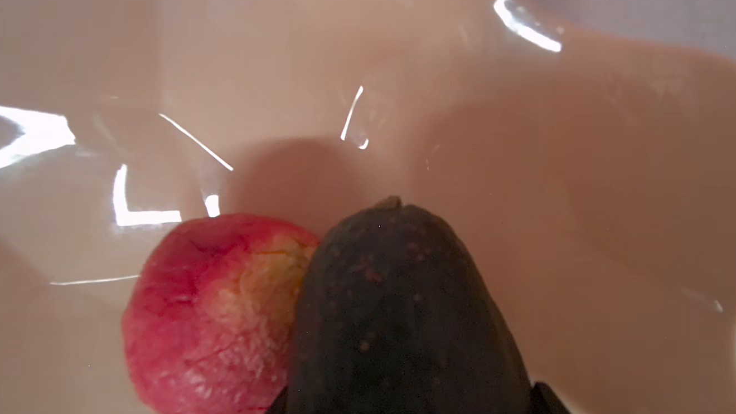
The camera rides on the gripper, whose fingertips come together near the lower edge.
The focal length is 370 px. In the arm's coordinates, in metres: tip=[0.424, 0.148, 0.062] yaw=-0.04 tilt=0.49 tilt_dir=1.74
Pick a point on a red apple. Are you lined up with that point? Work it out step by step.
Red apple: at (217, 288)
Spot straight below the gripper: (407, 405)
Offset right in the picture: about -0.044 m
Offset up in the picture: about 0.028 m
Picture right, in the arm's axes = (cos(yaw), sin(yaw)) = (cos(-0.04), sin(-0.04)) = (0.999, -0.040)
Picture up, in the arm's axes = (-sin(yaw), cos(yaw)) = (0.040, 0.999)
Move = offset right * picture right + offset up * picture up = -0.044 * (0.999, -0.040) + 0.028 * (0.040, 0.999) = (-0.043, 0.030) m
Goal = tip + move = (0.424, 0.148) + (-0.043, 0.030) = (0.381, 0.178) m
Distance to move = sqrt((-0.043)^2 + 0.030^2) = 0.052 m
Lined up (within 0.02 m)? 0.052 >= 0.02, so no
